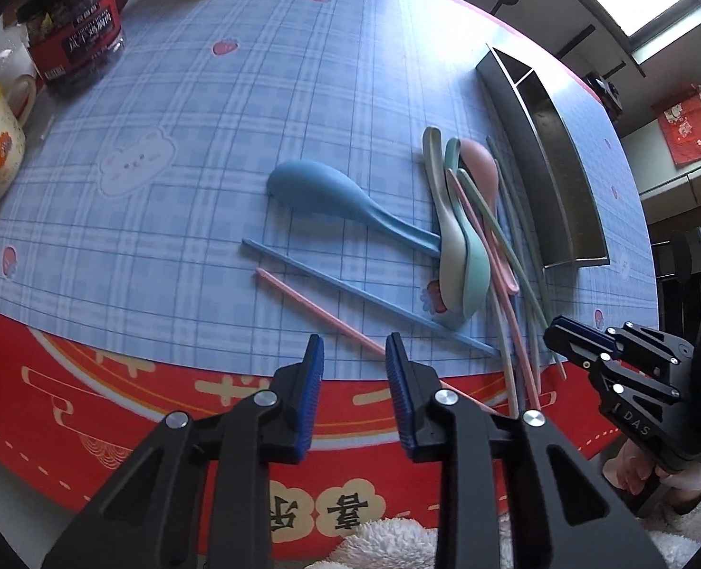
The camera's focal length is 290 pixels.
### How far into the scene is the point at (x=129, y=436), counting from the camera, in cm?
It's roughly 13 centimetres from the lens.

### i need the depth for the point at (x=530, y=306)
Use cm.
Looks like 22 centimetres.

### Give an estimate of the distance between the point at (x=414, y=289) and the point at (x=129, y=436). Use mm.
The distance is about 222 millimetres.

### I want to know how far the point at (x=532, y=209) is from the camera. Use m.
That's 0.25 metres.

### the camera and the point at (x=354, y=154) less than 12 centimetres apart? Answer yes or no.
no

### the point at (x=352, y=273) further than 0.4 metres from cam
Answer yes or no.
no

